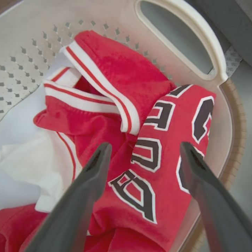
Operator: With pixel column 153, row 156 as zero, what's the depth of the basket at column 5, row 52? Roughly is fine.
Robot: Just about 33 millimetres.
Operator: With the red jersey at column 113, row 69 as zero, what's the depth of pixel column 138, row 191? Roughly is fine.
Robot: Just about -31 millimetres.
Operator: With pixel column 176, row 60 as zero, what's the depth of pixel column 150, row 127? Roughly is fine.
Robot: Just about -23 millimetres.
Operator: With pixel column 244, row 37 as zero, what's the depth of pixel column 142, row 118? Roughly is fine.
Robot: Just about -88 millimetres.
